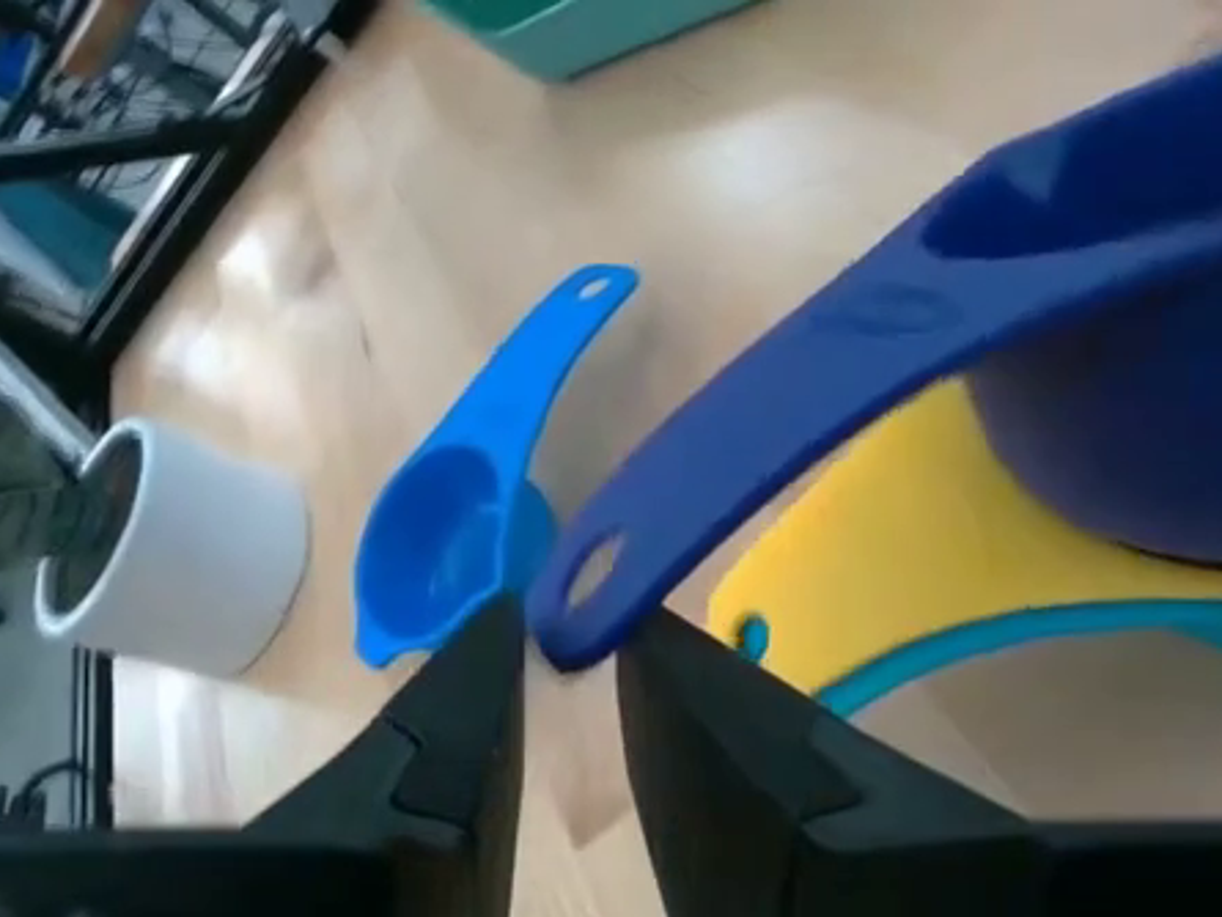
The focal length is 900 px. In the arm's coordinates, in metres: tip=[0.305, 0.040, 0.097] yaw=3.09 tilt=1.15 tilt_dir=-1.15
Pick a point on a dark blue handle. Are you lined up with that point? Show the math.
Dark blue handle: pixel (726, 451)
Spot straight below the gripper: (586, 649)
Error right in the picture ≈ 0.023 m
Error up in the picture ≈ 0.017 m
Picture right, in the arm's axes = (cos(yaw), sin(yaw)) = (cos(3.09), sin(3.09)) = (-0.999, 0.052)
Picture up, in the arm's axes = (-sin(yaw), cos(yaw)) = (-0.052, -0.999)
Move = error right × picture right + error up × picture up = 0.023 × (-0.999, 0.052) + 0.017 × (-0.052, -0.999) = (-0.024, -0.016) m
New position = tip + move = (0.305, 0.040) + (-0.024, -0.016) = (0.281, 0.024) m
Length of the move = √((-0.024)² + (-0.016)²) = 0.029 m
Lined up (within 0.02 m)? 0.029 ≥ 0.02, so no
